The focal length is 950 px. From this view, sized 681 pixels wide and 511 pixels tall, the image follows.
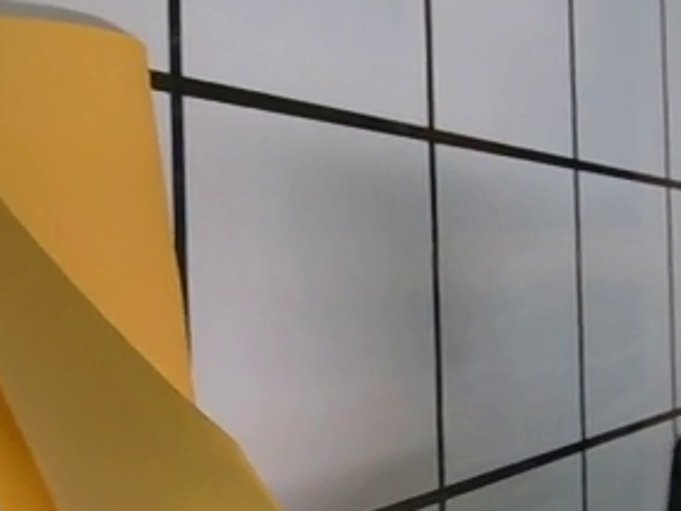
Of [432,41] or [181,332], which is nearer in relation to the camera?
[181,332]

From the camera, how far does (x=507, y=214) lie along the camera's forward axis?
308mm

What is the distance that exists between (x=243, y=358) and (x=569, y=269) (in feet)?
0.577

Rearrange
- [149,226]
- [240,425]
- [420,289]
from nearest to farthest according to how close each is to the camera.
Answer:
[149,226], [240,425], [420,289]

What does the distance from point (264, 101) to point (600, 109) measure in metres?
0.199

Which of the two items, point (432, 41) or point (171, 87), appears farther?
point (432, 41)

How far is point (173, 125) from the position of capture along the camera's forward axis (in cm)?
18.9

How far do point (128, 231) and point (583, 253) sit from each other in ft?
0.725

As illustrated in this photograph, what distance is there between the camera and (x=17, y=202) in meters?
0.155

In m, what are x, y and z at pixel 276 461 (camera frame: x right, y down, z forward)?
(-0.015, 0.046, 0.211)

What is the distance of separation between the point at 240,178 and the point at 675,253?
289mm

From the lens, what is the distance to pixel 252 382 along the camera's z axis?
0.675 ft

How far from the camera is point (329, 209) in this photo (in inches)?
9.10

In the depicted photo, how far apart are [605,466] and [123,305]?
0.813 ft

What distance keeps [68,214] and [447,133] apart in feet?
0.465

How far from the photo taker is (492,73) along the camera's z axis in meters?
0.304

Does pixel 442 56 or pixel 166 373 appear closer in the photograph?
pixel 166 373

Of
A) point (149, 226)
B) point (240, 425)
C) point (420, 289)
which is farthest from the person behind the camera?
point (420, 289)

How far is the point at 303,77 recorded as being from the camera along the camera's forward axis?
22.5 cm

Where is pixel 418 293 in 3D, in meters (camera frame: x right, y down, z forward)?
(0.020, 0.011, 0.263)

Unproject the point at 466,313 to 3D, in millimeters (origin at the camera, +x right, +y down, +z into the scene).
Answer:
(36, 17, 284)

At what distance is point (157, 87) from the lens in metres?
0.186

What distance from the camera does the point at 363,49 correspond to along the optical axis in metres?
0.246
